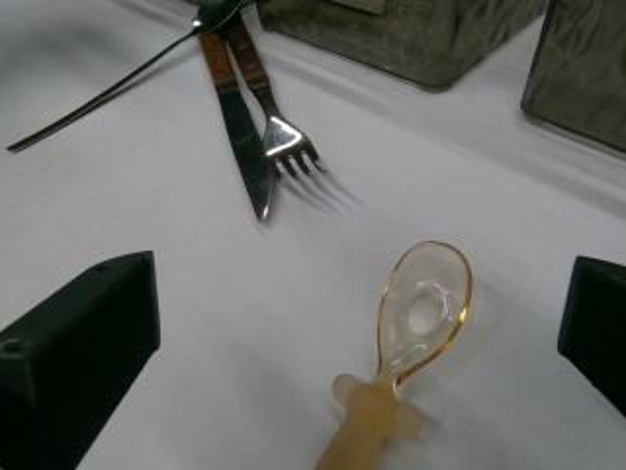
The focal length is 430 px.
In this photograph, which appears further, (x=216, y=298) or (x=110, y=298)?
(x=216, y=298)

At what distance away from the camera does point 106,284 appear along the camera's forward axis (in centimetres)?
7.4

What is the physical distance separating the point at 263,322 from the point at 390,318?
0.04 metres

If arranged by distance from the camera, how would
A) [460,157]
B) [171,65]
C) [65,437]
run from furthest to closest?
[171,65], [460,157], [65,437]

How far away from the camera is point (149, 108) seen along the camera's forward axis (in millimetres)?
248

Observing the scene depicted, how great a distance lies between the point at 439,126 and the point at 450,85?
32 mm

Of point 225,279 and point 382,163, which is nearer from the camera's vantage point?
point 225,279

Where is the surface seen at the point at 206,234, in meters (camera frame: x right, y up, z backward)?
(-0.045, 0.000, -0.180)

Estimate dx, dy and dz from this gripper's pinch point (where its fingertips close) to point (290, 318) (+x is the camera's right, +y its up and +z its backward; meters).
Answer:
(-0.017, -0.023, -0.037)

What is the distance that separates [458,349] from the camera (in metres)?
0.13

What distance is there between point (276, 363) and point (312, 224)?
0.06m

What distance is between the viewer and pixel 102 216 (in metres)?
0.20

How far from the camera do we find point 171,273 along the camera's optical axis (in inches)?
6.68

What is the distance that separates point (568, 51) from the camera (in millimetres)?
165

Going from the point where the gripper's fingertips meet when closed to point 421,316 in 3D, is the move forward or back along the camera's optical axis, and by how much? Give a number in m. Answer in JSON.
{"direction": "forward", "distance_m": 0.030}

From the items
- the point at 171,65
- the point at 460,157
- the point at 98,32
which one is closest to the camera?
the point at 460,157

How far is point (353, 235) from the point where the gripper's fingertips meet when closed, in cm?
5.6

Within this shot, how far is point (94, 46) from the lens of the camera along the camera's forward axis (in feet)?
1.03

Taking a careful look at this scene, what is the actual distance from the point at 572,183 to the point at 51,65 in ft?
1.10

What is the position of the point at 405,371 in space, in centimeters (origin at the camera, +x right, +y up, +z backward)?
(2.8, -4.1, -12.9)

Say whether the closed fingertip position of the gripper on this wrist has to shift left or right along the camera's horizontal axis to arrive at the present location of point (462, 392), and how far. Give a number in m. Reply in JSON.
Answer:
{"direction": "right", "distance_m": 0.035}

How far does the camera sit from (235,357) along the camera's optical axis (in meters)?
0.14

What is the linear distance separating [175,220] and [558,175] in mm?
163

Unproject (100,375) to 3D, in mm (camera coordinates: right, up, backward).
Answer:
(-35, -23, -69)

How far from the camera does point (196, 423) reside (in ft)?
0.43

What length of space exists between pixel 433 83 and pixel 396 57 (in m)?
0.02

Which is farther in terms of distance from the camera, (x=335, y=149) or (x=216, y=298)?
(x=335, y=149)
